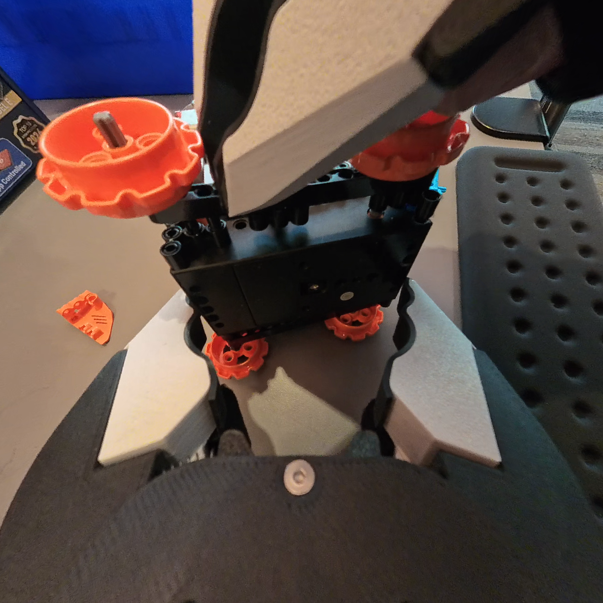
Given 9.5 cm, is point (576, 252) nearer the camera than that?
no
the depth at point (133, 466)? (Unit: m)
0.055 m
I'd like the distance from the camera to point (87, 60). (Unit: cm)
27.4 cm
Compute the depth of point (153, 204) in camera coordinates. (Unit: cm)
6.3 cm
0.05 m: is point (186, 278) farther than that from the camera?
yes
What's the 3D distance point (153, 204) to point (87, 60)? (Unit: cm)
37.3 cm
